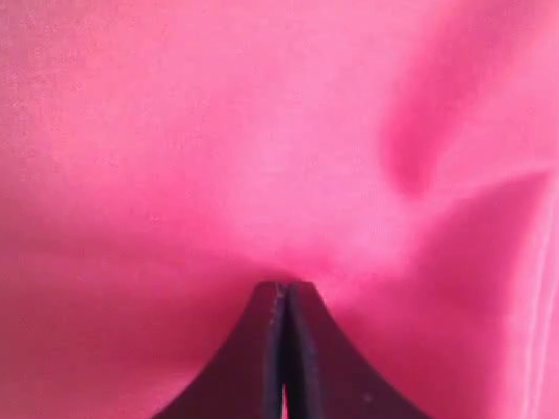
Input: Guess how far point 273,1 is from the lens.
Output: 102 mm
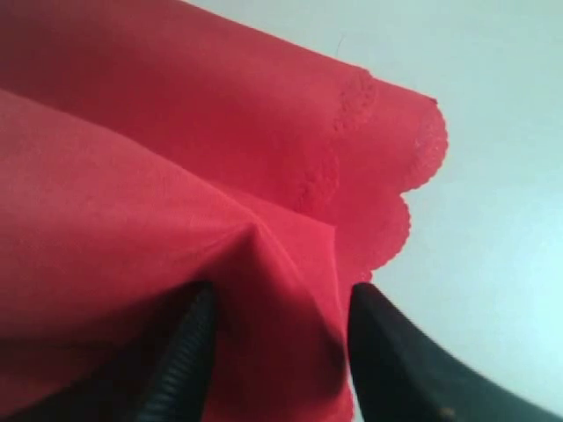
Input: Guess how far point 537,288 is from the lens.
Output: 176 mm
